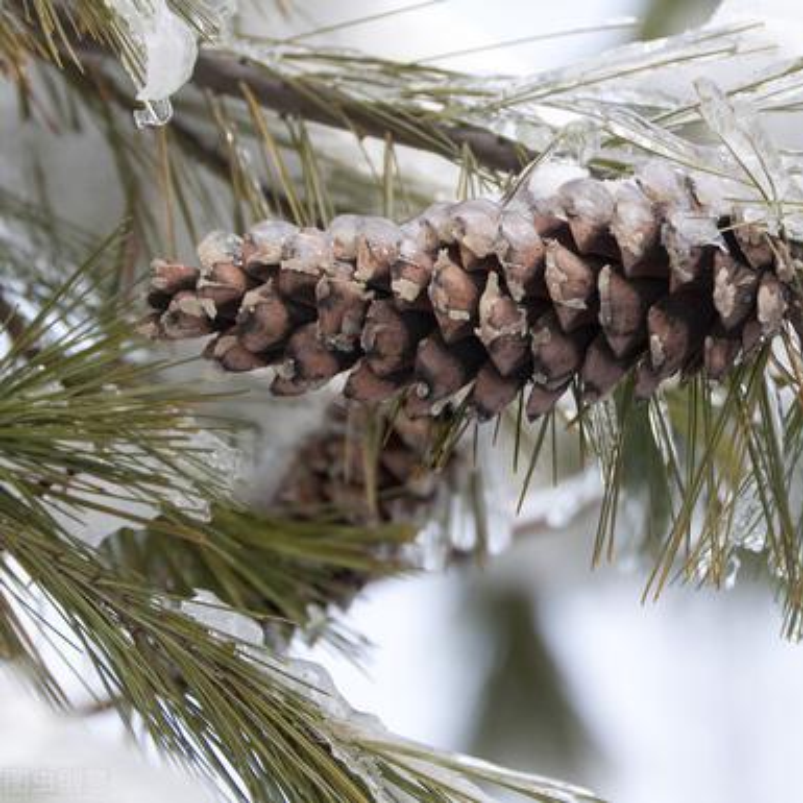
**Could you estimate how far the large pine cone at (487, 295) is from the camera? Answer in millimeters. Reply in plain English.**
About 532 mm from the camera.

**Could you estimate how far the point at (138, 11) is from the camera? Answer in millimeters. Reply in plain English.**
About 557 mm from the camera.

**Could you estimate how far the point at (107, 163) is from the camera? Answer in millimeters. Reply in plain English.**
About 733 mm from the camera.

